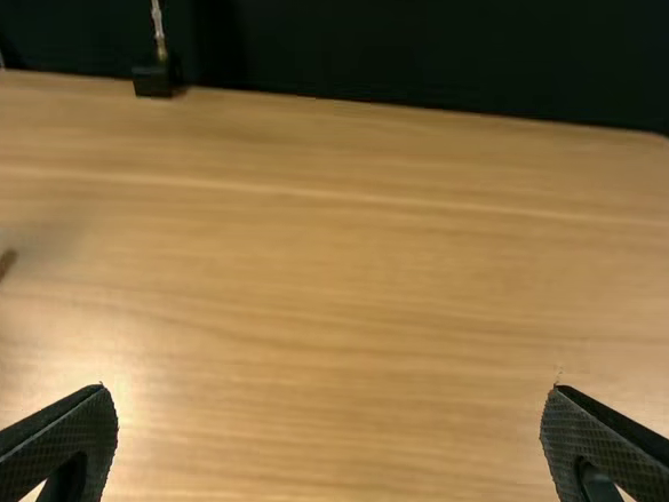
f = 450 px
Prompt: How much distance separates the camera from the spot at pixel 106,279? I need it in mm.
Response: 311

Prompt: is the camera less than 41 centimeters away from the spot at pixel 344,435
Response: Yes

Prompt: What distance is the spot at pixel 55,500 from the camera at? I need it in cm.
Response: 8.0

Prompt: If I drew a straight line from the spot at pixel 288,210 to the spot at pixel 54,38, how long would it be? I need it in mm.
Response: 456

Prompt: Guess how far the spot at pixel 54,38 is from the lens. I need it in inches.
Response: 22.8

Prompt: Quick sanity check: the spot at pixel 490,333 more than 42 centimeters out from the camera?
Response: No

